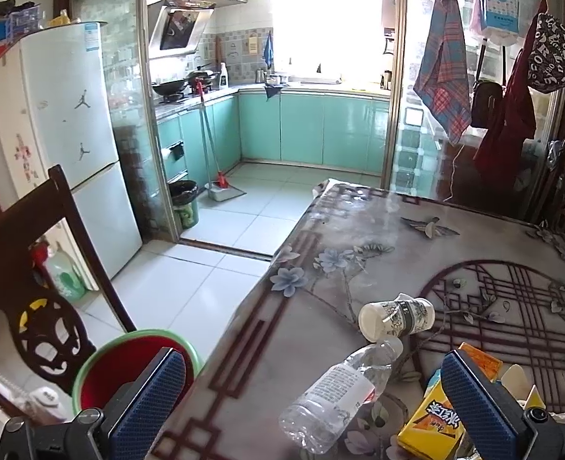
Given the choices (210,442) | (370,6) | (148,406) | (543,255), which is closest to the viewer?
(148,406)

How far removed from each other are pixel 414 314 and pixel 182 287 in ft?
4.66

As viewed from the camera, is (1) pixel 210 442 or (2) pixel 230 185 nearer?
(1) pixel 210 442

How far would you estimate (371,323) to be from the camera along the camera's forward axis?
1.200ft

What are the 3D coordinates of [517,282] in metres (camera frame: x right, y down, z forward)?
(0.438, 0.089, 0.441)

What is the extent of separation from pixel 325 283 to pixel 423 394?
23.1cm

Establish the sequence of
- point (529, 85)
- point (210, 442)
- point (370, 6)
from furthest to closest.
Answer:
point (370, 6) → point (529, 85) → point (210, 442)

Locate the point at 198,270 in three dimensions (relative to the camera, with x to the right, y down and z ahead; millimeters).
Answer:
(-479, 223, 1681)

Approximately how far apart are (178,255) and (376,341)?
64.76 inches

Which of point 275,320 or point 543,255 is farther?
point 543,255

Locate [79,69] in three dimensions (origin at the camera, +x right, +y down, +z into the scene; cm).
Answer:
(-103.8, -83.0, 113.6)

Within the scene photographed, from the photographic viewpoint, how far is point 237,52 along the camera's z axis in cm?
298.8

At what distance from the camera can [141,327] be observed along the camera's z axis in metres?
1.34

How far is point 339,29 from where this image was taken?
2.52 metres

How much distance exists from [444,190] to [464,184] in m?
0.10

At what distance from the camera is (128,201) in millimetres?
1727

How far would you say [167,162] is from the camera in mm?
2018

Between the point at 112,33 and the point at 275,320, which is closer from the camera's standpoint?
the point at 275,320

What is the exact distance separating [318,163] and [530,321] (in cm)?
259.6

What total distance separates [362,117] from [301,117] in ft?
1.82

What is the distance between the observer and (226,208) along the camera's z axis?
7.459 ft

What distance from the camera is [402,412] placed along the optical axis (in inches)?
11.14

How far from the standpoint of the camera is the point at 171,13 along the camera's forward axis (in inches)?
76.02
